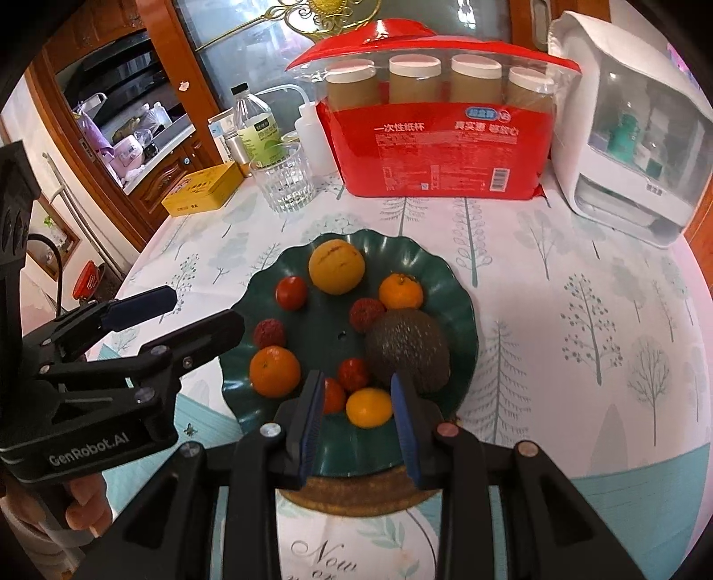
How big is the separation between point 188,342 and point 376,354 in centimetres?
12.9

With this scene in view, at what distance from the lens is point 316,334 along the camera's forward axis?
260 millimetres

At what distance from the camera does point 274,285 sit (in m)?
0.29

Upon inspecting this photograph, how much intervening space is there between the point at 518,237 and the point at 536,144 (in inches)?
4.72

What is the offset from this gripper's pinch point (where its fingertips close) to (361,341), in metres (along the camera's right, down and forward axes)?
(0.002, -0.005, 0.117)

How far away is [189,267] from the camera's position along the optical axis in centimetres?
37.3

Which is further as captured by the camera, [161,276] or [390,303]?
[161,276]

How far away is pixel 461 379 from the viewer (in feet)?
0.64

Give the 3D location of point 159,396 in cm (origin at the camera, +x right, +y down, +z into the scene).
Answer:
(-6.2, 2.8, 6.5)

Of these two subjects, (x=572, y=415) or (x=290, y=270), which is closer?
(x=572, y=415)

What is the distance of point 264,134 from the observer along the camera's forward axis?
15.45 inches

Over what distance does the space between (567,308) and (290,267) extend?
30.7cm

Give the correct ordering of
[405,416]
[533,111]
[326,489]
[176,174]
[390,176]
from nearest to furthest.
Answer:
[405,416]
[326,489]
[533,111]
[390,176]
[176,174]

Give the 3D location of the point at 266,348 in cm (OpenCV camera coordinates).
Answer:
(-8.0, 3.6, 22.6)

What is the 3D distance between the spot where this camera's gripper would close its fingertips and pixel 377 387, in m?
0.09

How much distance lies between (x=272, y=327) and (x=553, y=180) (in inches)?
18.44

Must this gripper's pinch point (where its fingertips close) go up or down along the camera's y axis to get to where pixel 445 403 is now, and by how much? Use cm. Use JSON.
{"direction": "down", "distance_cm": 3.6}

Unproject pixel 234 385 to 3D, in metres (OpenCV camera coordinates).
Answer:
(-0.116, 0.074, 0.231)

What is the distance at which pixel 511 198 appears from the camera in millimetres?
313

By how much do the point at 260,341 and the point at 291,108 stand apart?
43.5cm

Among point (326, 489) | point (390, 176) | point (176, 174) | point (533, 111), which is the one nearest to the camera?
point (326, 489)

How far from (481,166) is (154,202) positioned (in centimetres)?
144.1

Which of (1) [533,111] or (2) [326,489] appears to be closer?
(2) [326,489]

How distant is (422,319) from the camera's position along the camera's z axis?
0.621 feet

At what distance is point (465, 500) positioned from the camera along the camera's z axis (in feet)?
0.15

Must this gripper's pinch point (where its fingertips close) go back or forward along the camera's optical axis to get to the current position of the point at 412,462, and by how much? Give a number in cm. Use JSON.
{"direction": "back", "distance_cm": 6.1}

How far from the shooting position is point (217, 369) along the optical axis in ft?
0.88
